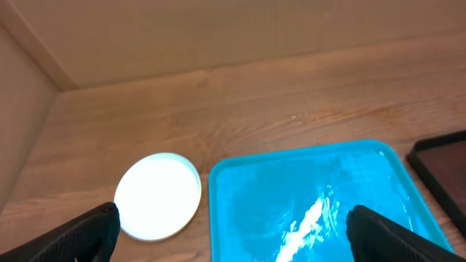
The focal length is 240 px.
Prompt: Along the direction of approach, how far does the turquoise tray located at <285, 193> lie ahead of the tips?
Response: Around 31.9 cm to go.

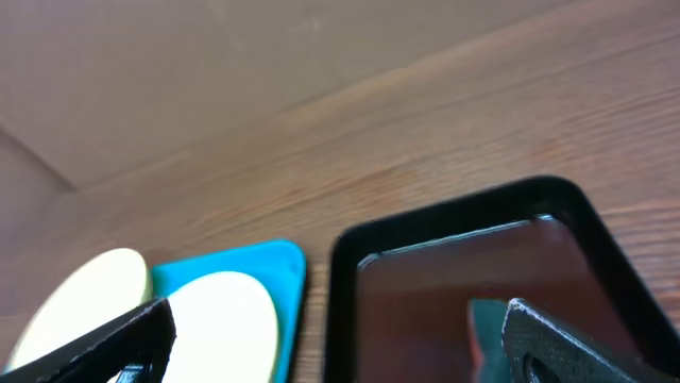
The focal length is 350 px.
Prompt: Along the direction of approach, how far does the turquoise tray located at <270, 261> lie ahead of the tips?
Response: Around 23.5 cm to go.

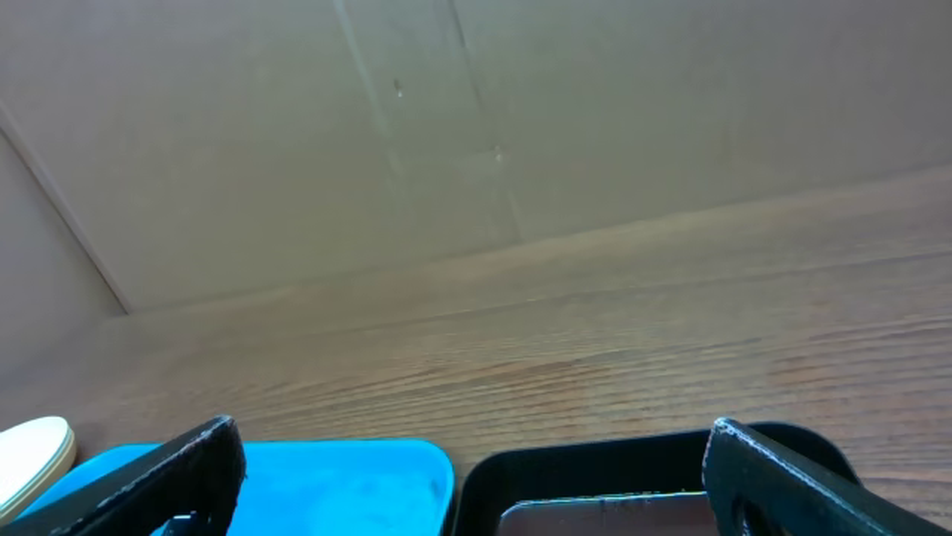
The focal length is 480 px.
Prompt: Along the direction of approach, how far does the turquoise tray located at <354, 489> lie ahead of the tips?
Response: Around 17.8 cm to go.

